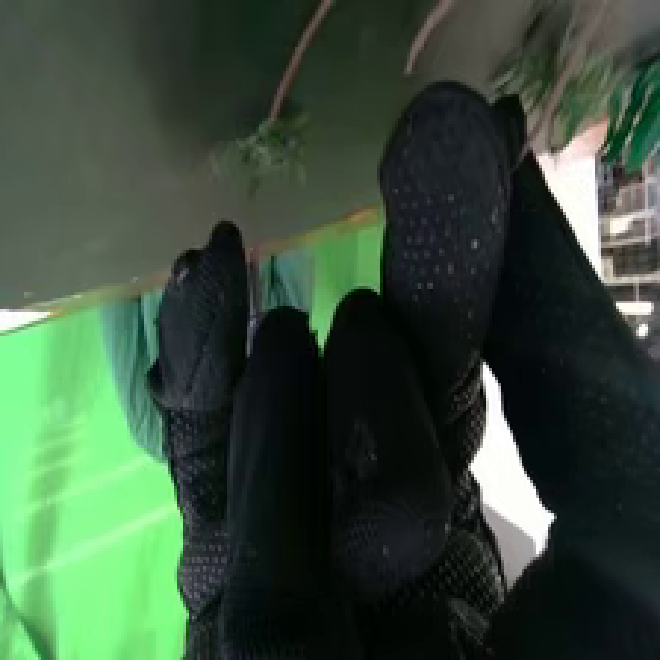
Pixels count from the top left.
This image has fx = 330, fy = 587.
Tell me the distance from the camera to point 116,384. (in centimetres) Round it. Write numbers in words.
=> Sixty-eight centimetres.
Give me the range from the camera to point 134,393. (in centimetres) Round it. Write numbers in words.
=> Sixty-eight centimetres.
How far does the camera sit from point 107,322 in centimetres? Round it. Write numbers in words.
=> Sixty-six centimetres.
